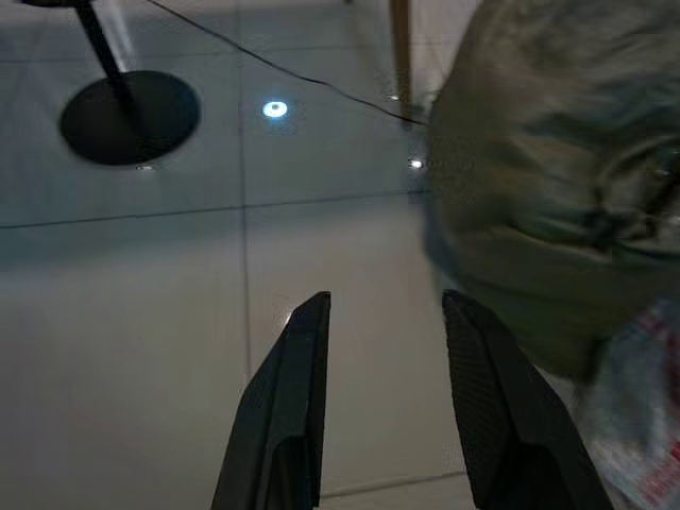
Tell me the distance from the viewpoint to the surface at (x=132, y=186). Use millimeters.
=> 997 millimeters.
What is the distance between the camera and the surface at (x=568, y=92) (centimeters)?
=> 53.4 centimeters.
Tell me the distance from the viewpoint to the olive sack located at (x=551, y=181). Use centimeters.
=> 52.9 centimeters.
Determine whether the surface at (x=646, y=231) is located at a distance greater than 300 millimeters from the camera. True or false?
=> True.
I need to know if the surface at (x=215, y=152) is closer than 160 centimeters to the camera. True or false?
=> True.
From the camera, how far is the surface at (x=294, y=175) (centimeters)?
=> 102.3 centimeters.
